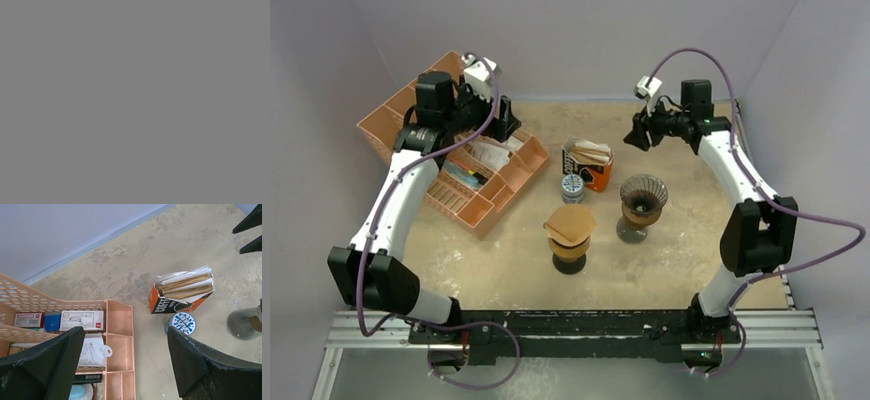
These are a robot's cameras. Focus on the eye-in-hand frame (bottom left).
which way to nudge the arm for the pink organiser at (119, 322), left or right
left
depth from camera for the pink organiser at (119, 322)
17.9 inches
